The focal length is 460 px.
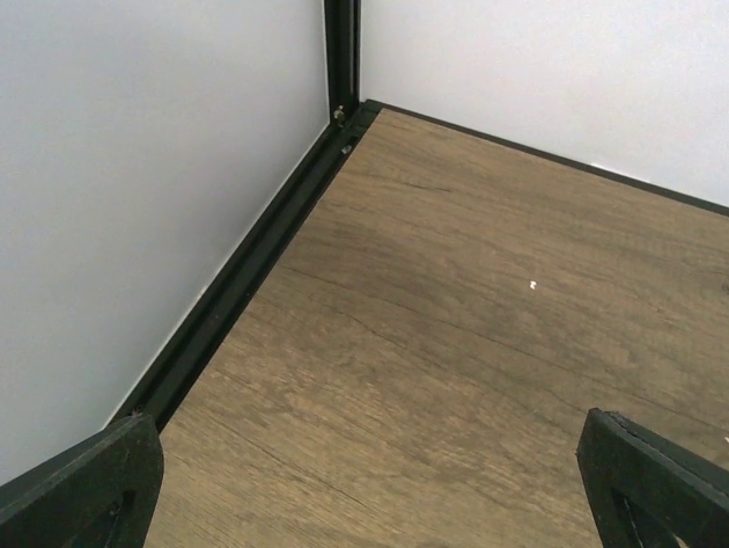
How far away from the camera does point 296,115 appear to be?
49.5 centimetres

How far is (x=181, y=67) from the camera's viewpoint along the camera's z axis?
31.5 centimetres

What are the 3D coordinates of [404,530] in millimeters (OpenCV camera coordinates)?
(26, 166, 291)

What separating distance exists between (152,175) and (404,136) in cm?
27.4

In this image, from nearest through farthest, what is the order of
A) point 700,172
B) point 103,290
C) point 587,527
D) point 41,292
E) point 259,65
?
point 41,292 → point 587,527 → point 103,290 → point 259,65 → point 700,172

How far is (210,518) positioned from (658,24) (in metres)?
0.515

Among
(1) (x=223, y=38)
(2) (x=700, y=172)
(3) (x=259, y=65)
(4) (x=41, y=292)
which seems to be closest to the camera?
(4) (x=41, y=292)

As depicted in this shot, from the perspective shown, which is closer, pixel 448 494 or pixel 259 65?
pixel 448 494

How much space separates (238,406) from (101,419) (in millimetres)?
124

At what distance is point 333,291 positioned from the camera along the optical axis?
0.388 m

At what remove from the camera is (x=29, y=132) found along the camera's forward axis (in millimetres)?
233

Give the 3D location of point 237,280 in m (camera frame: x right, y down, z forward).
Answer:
(-0.121, 0.007, 0.434)

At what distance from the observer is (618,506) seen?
0.266 ft

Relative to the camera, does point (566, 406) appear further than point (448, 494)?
Yes

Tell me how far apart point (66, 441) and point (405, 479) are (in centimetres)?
25.1

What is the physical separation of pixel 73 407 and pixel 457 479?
0.920ft

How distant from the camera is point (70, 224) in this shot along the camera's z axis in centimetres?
27.6

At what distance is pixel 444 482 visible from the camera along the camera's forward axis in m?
0.307

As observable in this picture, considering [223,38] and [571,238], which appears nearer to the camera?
[223,38]

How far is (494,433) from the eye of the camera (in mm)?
325

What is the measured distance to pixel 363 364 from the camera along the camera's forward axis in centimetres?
35.3

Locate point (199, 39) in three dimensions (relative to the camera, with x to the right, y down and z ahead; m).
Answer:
(-0.118, -0.167, 0.322)

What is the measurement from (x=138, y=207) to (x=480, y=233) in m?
0.290
